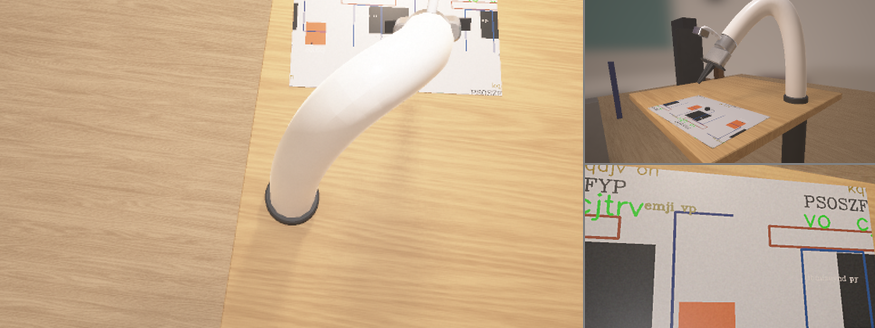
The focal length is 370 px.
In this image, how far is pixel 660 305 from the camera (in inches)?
9.45

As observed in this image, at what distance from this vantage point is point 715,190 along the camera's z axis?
0.892 feet

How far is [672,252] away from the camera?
0.25m

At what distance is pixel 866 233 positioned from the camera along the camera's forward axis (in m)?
0.28

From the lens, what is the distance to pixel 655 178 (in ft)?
0.87

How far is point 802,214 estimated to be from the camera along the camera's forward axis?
28.0 centimetres

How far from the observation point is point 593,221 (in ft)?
0.81

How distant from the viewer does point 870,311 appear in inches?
10.48

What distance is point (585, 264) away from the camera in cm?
23.9
